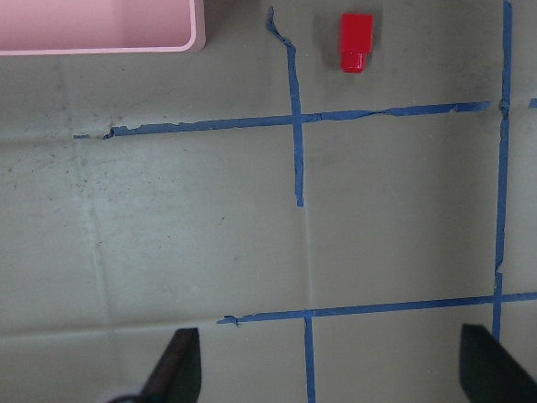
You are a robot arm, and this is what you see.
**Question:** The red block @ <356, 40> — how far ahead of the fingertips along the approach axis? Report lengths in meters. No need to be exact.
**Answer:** ~0.29 m

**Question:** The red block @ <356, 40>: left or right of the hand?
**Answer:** right

